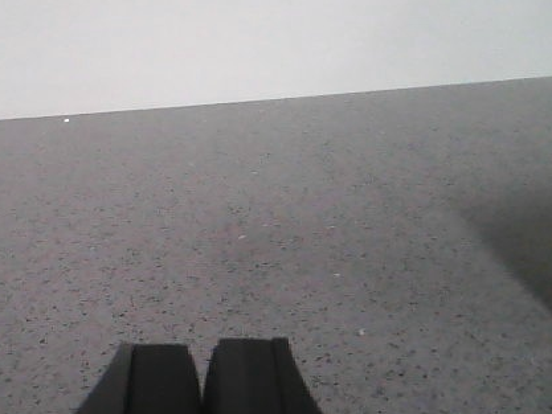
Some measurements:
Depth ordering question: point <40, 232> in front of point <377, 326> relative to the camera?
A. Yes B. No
B.
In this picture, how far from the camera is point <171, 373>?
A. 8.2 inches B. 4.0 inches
B.
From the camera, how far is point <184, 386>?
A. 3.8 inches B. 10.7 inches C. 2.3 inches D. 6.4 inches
A.
